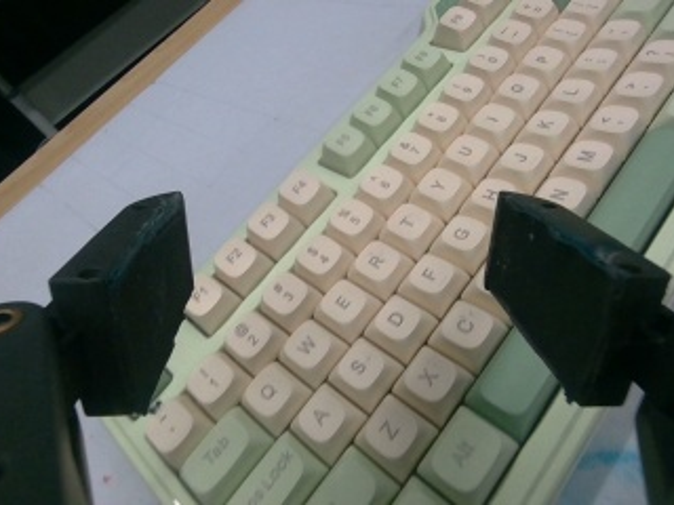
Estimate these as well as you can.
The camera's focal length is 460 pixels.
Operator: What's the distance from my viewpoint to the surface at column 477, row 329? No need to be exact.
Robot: Approx. 14 cm
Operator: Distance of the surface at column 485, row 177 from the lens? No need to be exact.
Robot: Approx. 17 cm
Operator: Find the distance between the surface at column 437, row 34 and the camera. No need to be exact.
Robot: Approx. 22 cm
